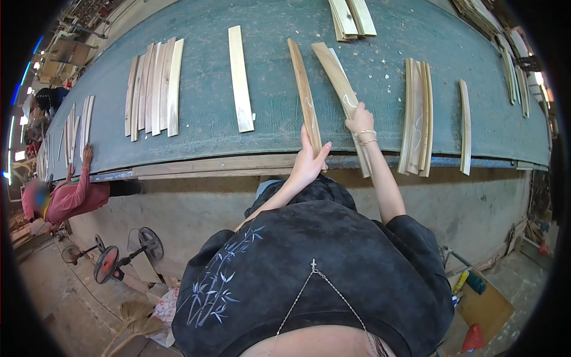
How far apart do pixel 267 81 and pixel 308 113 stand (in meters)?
0.213

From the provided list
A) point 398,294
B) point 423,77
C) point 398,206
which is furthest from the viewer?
point 423,77

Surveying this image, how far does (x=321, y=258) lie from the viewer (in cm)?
17.8

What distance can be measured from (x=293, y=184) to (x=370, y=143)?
0.634ft

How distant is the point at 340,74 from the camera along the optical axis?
17.18 inches

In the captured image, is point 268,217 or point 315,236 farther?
point 268,217

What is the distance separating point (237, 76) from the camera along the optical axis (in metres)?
0.487

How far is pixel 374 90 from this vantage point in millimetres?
480

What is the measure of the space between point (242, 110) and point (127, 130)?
1.878ft

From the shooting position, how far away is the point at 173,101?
1.703ft

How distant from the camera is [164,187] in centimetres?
138.7

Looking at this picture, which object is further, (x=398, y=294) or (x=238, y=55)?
(x=238, y=55)

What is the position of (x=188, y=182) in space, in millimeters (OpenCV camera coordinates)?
(-795, 18, 1355)

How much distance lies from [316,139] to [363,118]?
132 mm

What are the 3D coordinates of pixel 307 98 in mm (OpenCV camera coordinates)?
(53, -202, 419)

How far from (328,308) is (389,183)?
0.958ft

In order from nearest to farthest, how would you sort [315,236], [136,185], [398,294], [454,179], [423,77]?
1. [398,294]
2. [315,236]
3. [423,77]
4. [454,179]
5. [136,185]

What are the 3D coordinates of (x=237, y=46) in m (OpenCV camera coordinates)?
(-0.159, -0.441, 0.471)

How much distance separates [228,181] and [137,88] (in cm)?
94.2

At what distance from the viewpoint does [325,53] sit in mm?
434

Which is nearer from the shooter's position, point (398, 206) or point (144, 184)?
point (398, 206)

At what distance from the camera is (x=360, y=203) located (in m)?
1.297

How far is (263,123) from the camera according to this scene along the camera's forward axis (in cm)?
51.8
